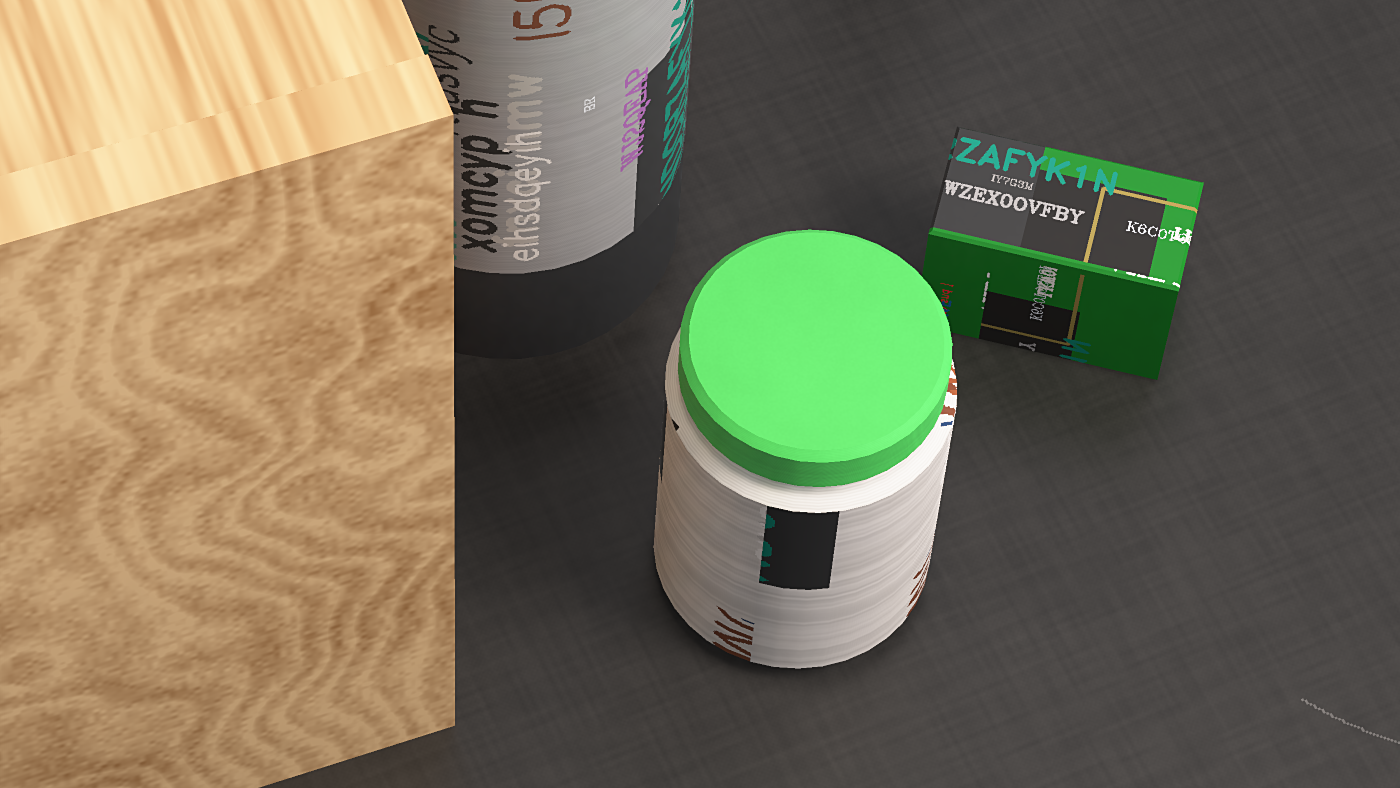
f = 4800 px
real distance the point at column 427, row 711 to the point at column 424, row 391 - 14.7 cm
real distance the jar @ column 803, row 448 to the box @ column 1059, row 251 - 12.8 cm
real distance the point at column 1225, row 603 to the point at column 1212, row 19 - 17.5 cm
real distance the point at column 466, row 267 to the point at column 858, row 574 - 12.8 cm
